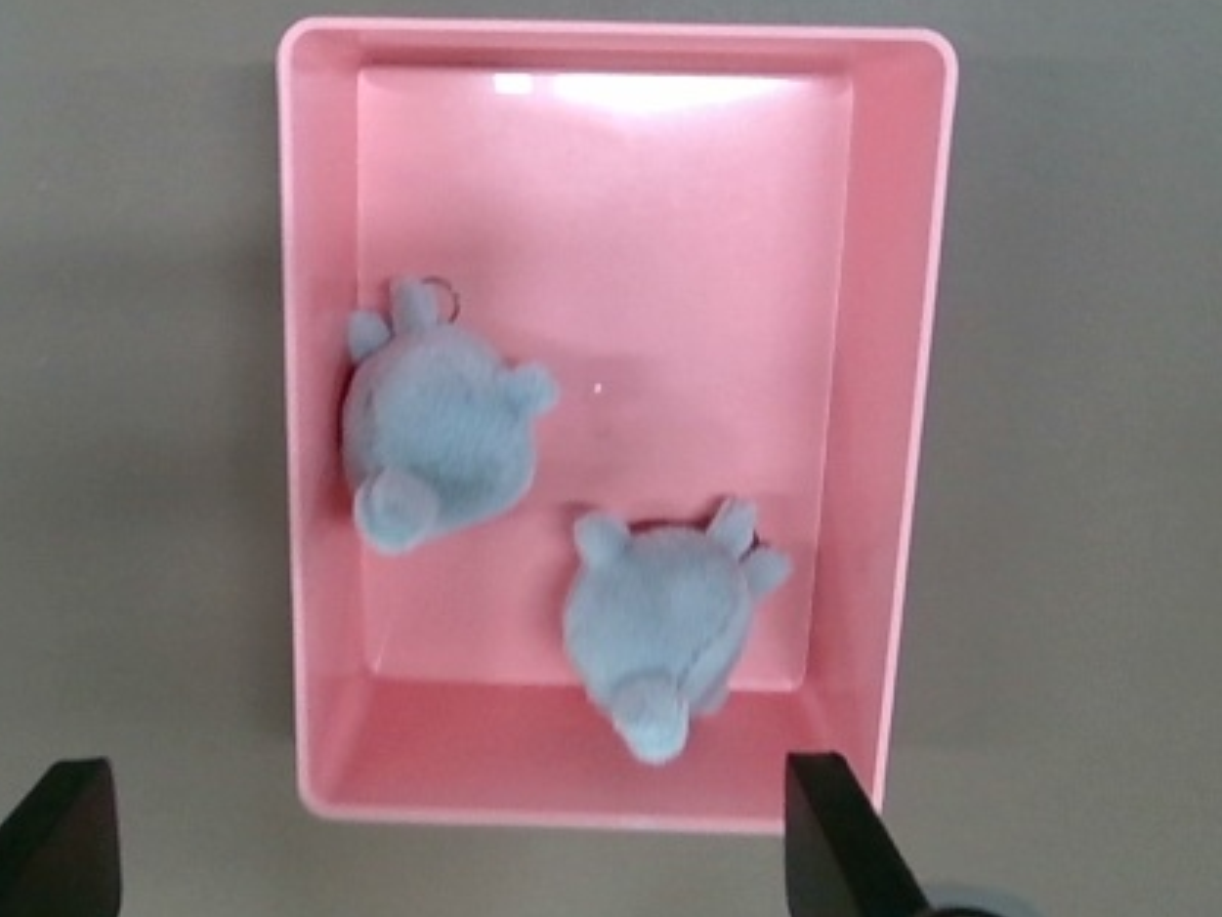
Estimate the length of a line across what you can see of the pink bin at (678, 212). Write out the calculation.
Real size: about 24.3 cm
Edges: (289, 419), (919, 433)
Apparent size = sqrt((919 - 289)^2 + (433 - 419)^2) = 630 px
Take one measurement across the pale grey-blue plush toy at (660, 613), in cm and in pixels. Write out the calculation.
Real size: about 7.9 cm
Edges: (581, 573), (740, 654)
Apparent size = sqrt((740 - 581)^2 + (654 - 573)^2) = 178 px
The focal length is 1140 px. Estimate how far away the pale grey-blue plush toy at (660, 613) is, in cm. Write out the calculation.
Depth = focal length * real size / apparent size = 1140 * 7.9 / 178 = 50.6 cm
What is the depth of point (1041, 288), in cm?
51.2
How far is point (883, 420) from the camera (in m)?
0.459
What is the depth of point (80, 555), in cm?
55.6
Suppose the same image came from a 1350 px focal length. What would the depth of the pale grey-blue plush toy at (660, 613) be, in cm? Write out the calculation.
Depth = focal length * real size / apparent size = 1350 * 7.9 / 178 = 59.9 cm
